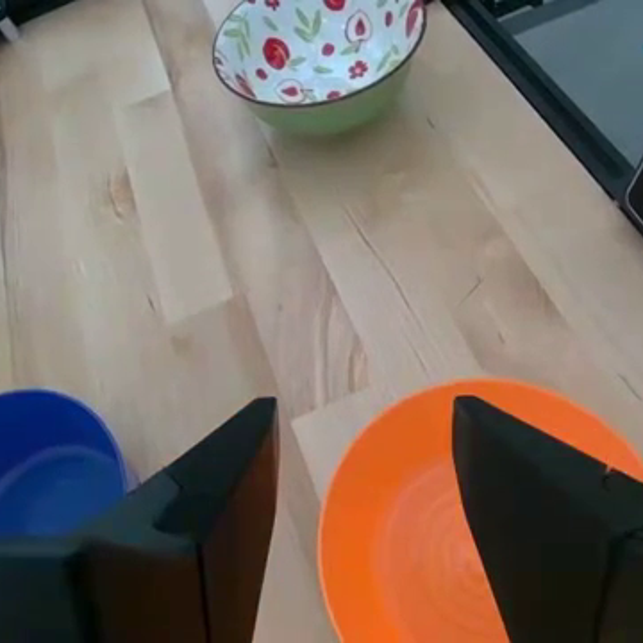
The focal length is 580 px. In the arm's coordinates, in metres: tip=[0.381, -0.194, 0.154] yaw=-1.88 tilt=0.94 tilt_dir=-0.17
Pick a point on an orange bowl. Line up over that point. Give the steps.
Orange bowl: at (406, 590)
Spot straight below the gripper: (416, 572)
Offset right in the image ≈ -0.004 m
Offset up in the image ≈ -0.006 m
Image right, in the arm's axes = (cos(yaw), sin(yaw)) = (cos(-1.88), sin(-1.88)) = (-0.304, -0.953)
Image up, in the arm's axes = (-sin(yaw), cos(yaw)) = (0.953, -0.304)
Move = offset right * image right + offset up * image up = -0.004 * (-0.304, -0.953) + (-0.006) * (0.953, -0.304) = (-0.005, 0.006) m
Target = tip + move = (0.381, -0.194) + (-0.005, 0.006) = (0.376, -0.188) m
Distance to move = sqrt((-0.005)^2 + 0.006^2) = 0.008 m
Lined up already (within 0.02 m)? 0.008 < 0.02, so yes
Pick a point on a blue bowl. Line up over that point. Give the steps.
Blue bowl: at (16, 470)
Spot straight below the gripper: (416, 572)
Offset right in the image ≈ -0.190 m
Offset up in the image ≈ 0.054 m
Image right, in the arm's axes = (cos(yaw), sin(yaw)) = (cos(-1.88), sin(-1.88)) = (-0.304, -0.953)
Image up, in the arm's axes = (-sin(yaw), cos(yaw)) = (0.953, -0.304)
Move = offset right * image right + offset up * image up = -0.190 * (-0.304, -0.953) + 0.054 * (0.953, -0.304) = (0.109, 0.165) m
Target = tip + move = (0.381, -0.194) + (0.109, 0.165) = (0.490, -0.029) m
Distance to move = sqrt(0.109^2 + 0.165^2) = 0.198 m
Lined up already (within 0.02 m)? 0.198 >= 0.02, so no
